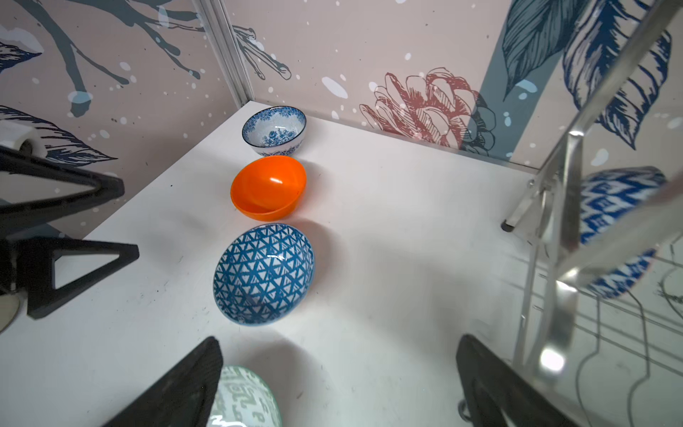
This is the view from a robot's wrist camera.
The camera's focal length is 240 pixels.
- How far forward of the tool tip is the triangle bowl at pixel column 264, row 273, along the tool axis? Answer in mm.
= 190
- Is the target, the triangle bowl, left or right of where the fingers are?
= left
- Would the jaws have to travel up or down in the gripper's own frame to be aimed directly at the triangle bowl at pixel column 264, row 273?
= down
